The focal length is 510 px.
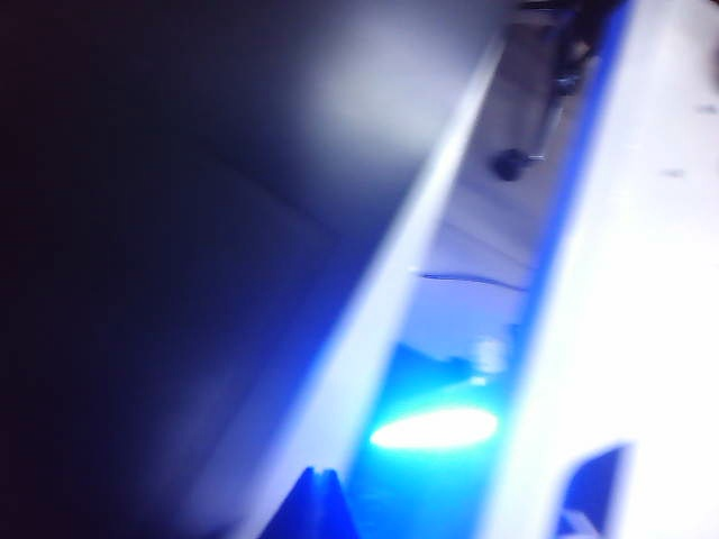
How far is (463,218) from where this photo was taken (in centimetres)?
113.4

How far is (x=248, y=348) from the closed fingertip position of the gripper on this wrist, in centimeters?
2.9

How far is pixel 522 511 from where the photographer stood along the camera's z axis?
0.188m

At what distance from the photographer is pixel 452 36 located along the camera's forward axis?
0.145 meters

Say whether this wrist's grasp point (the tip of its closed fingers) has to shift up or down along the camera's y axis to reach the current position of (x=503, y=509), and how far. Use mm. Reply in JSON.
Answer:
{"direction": "down", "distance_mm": 49}

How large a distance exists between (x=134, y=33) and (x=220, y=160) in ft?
0.113

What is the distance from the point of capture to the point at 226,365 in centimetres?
10.5

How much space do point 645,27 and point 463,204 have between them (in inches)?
34.07

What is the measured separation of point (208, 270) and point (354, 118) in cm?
5.3

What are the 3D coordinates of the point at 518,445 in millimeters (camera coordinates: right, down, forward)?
(57, 67, 195)

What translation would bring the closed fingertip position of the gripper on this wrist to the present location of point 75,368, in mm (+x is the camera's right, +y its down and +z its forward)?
(-46, -20, 1)

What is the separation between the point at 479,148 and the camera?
1.200 meters

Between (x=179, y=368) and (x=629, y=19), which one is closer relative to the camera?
(x=179, y=368)

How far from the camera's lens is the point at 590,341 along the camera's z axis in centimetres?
21.3

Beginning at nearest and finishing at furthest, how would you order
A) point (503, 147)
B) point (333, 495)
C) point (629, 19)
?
1. point (333, 495)
2. point (629, 19)
3. point (503, 147)

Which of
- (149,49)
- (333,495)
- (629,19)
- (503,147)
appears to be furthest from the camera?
(503,147)

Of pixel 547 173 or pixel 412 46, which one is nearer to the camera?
pixel 412 46

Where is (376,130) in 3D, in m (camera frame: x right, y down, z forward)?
(0.002, -0.036, 0.131)

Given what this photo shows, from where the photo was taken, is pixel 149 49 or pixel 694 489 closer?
pixel 149 49

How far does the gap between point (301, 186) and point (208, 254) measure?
27 mm

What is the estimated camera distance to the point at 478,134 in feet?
3.972

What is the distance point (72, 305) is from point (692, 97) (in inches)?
11.98

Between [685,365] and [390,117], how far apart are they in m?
0.181

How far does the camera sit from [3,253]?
9.7 centimetres

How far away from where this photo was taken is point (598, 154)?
24.7cm

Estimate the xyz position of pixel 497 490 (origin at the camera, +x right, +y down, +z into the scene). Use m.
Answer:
(0.047, 0.081, 0.190)

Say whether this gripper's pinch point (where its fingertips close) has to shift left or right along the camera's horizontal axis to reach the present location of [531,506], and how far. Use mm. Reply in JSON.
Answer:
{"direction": "right", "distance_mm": 69}
